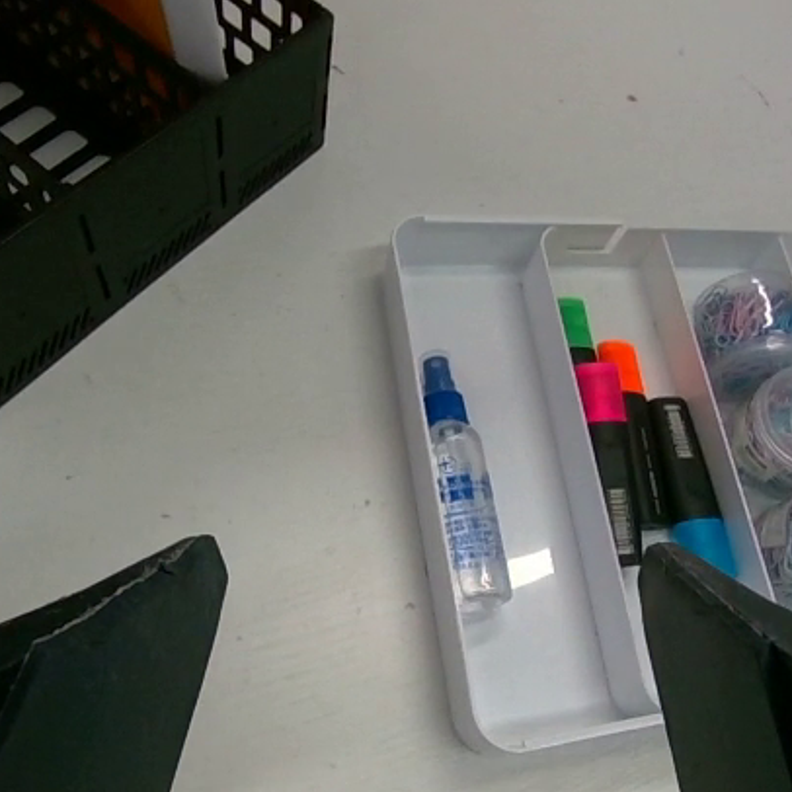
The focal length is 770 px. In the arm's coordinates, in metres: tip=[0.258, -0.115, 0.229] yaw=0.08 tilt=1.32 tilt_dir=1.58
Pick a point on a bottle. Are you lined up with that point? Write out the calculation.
Bottle: at (465, 494)
Where the gripper would land, going straight down: (330, 703)
Error right in the picture ≈ 0.054 m
Error up in the picture ≈ 0.093 m
Picture right, in the arm's axes = (cos(yaw), sin(yaw)) = (cos(0.08), sin(0.08)) = (0.997, 0.080)
Picture up, in the arm's axes = (-sin(yaw), cos(yaw)) = (-0.080, 0.997)
Move = error right * picture right + error up * picture up = 0.054 * (0.997, 0.080) + 0.093 * (-0.080, 0.997) = (0.046, 0.097) m
Target = tip + move = (0.258, -0.115) + (0.046, 0.097) = (0.304, -0.018) m
Distance to move = sqrt(0.046^2 + 0.097^2) = 0.107 m
Lined up (within 0.02 m)? 0.107 >= 0.02, so no
